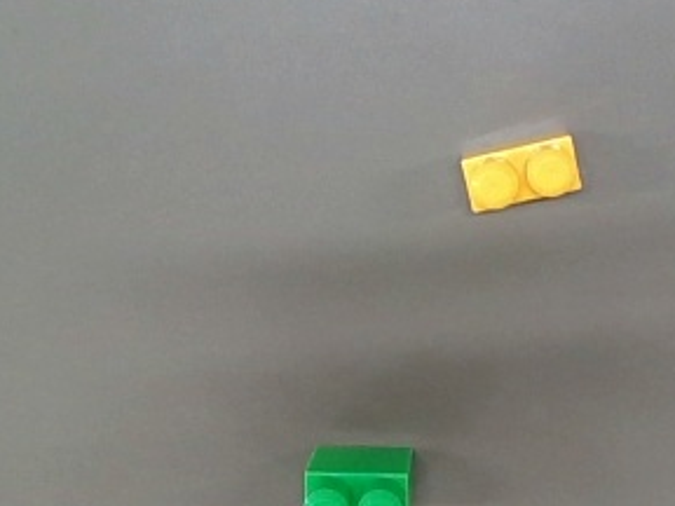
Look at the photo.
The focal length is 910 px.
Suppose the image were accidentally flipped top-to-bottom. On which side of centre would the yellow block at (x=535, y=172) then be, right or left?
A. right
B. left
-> A.
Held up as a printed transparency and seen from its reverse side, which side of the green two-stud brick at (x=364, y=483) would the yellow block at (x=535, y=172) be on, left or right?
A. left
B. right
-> A.
